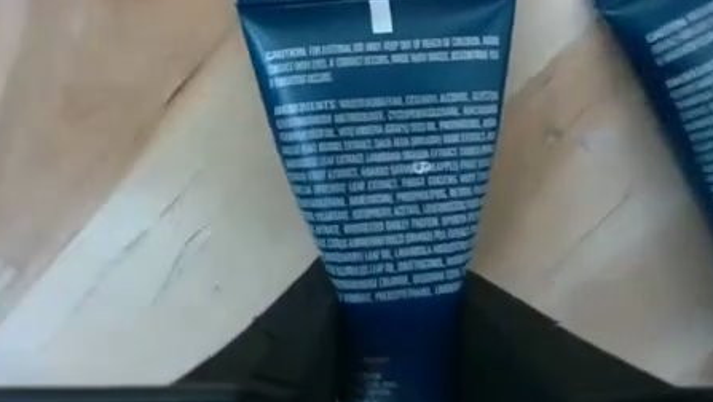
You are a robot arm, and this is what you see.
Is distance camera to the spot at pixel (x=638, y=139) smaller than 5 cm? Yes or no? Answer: No
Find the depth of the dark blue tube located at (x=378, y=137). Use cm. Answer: 7.8 cm
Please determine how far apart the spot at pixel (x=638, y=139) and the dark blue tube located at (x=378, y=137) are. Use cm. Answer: 6.2 cm
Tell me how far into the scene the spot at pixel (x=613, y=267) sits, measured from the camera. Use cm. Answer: 12.1 cm
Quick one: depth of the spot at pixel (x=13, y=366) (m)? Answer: 0.119 m
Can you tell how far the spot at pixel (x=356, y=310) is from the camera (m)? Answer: 0.084 m
